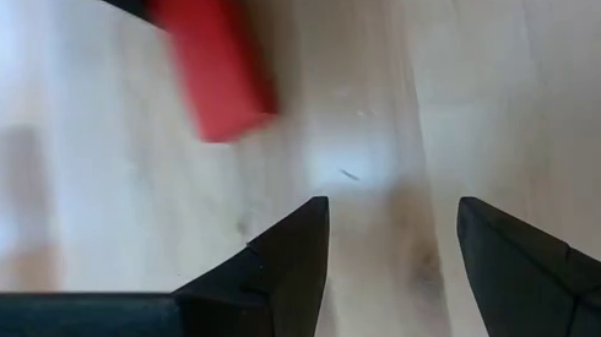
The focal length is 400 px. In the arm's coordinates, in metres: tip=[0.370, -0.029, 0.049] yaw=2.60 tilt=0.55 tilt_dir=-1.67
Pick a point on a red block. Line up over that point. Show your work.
Red block: at (198, 7)
Spot straight below the gripper: (415, 213)
Gap right in the image ≈ -0.074 m
Gap up in the image ≈ 0.075 m
Image right, in the arm's axes = (cos(yaw), sin(yaw)) = (cos(2.60), sin(2.60)) = (-0.857, 0.516)
Image up, in the arm's axes = (-sin(yaw), cos(yaw)) = (-0.516, -0.857)
Move = gap right × image right + gap up × image up = -0.074 × (-0.857, 0.516) + 0.075 × (-0.516, -0.857) = (0.025, -0.102) m
Goal = tip + move = (0.370, -0.029) + (0.025, -0.102) = (0.395, -0.131) m
Length of the move = √(0.025² + (-0.102)²) = 0.105 m
Lined up before the move (within 0.02 m)? 0.105 ≥ 0.02, so no
